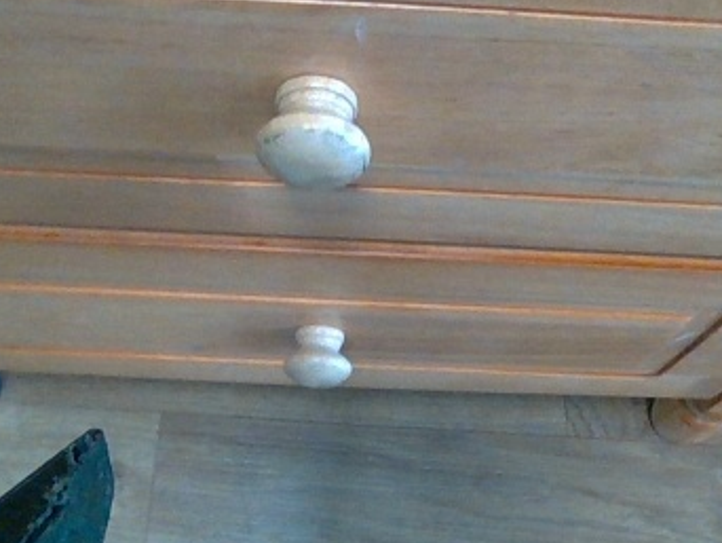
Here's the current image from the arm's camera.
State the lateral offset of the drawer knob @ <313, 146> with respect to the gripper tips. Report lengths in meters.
Left: 0.020 m.
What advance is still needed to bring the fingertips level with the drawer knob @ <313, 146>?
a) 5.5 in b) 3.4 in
b) 3.4 in
